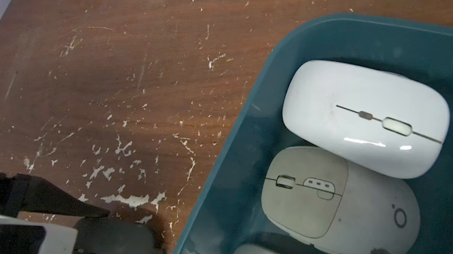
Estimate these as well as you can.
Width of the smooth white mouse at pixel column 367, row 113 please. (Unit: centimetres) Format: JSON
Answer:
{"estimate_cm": 5.8}
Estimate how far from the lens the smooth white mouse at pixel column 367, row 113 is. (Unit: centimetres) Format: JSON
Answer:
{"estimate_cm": 15.9}
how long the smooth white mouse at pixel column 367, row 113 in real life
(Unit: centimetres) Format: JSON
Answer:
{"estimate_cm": 10.4}
